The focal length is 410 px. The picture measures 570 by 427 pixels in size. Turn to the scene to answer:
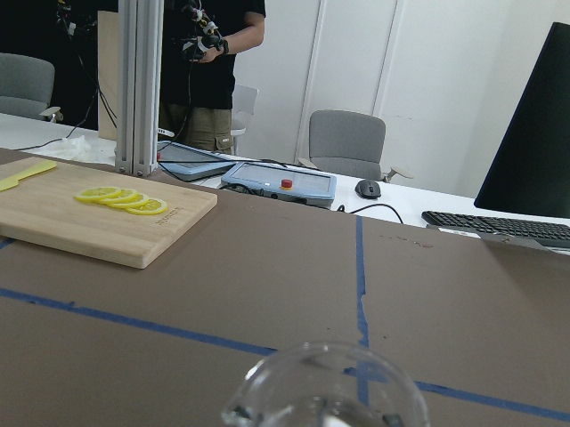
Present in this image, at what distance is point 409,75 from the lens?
239.1 centimetres

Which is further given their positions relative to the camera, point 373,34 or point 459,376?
point 373,34

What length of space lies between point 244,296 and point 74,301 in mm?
159

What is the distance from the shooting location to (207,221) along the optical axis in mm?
596

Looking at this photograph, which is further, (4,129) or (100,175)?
(4,129)

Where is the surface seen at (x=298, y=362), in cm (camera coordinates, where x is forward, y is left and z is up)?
(33.7, -1.0, -12.3)

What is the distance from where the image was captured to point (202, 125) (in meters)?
1.72

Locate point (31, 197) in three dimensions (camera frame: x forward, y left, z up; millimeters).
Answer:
(536, 332, 20)

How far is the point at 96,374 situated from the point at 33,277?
157 mm

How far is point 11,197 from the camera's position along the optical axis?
0.52 m

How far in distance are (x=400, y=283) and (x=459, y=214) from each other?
68.0 cm

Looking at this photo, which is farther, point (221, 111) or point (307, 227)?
point (221, 111)

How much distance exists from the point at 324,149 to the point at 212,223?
1.66 m

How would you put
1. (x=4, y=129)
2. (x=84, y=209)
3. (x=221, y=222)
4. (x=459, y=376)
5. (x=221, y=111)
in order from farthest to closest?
(x=221, y=111) > (x=4, y=129) > (x=221, y=222) > (x=84, y=209) > (x=459, y=376)

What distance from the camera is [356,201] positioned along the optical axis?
44.48 inches

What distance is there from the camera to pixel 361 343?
38.3 centimetres

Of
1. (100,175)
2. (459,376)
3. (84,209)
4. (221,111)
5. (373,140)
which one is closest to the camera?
(459,376)

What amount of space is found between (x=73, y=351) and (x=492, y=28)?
2.60 m

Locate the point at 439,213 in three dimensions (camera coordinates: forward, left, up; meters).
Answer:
(1.091, -0.406, -0.002)

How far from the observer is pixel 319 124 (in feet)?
6.98

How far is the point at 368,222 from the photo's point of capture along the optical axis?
692mm

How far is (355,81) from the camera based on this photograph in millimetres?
2441

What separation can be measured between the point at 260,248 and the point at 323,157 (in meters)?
1.69
